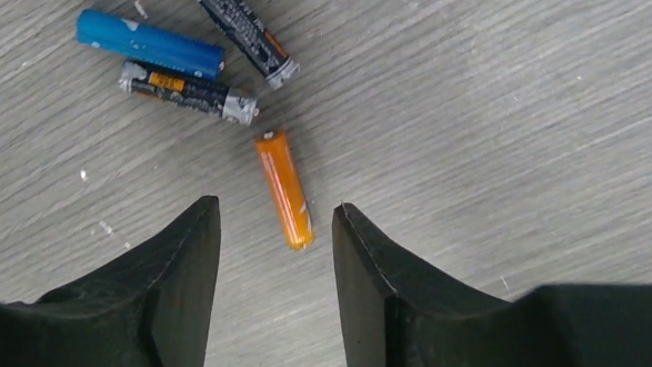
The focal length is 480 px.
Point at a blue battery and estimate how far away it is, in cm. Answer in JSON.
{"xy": [152, 46], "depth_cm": 13.8}
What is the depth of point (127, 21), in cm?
13.9
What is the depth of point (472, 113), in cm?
15.4
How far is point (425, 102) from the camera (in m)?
0.153
